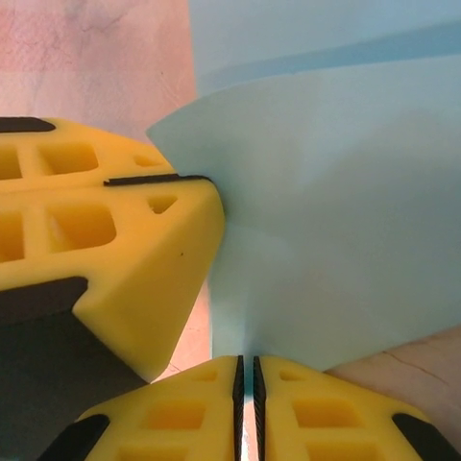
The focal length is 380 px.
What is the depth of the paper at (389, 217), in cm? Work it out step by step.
Physical size ≈ 4.4 cm
Endpoints: (345, 68), (425, 335)
Size in the image = √((425 - 345)² + (335 - 68)²) = 279 px
Depth = focal length · physical size / size in the image = 380 · 4.4 / 279 = 6.0 cm
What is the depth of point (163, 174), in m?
0.08
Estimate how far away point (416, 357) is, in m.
0.06
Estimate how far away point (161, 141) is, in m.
0.07
